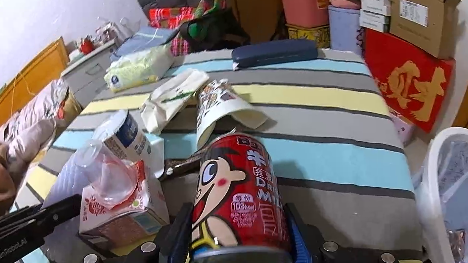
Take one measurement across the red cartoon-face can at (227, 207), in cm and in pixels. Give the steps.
Real size ≈ 4.4 cm
Opposite edges: (193, 210), (281, 204)
Apparent size = √((281 − 193)² + (210 − 204)²) = 88 px
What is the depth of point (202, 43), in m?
0.630
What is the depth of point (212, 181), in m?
0.102
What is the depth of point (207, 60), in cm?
36.2
